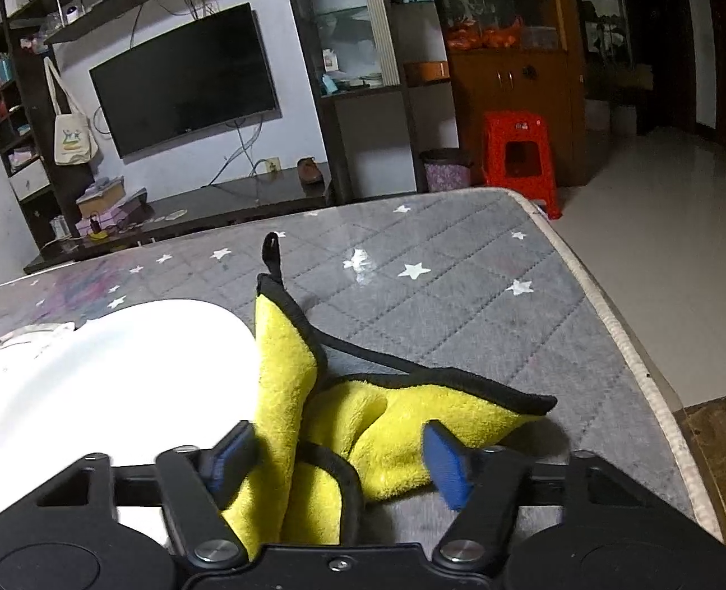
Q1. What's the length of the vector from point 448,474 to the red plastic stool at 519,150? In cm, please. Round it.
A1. 207 cm

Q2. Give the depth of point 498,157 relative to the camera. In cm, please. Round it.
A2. 185 cm

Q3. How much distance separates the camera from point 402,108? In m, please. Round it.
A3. 1.97 m

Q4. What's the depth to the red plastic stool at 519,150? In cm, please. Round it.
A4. 187 cm

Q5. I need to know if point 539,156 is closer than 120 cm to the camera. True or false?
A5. false

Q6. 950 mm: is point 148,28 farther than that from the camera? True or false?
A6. true

